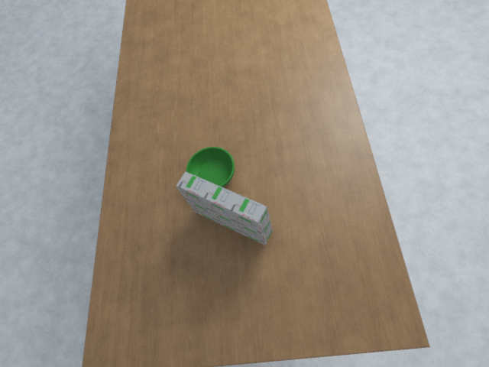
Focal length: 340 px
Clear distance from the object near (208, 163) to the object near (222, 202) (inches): 0.4
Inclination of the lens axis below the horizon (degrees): 62
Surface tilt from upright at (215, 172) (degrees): 90
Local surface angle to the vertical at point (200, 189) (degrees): 90
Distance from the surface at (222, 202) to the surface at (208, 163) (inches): 8.8
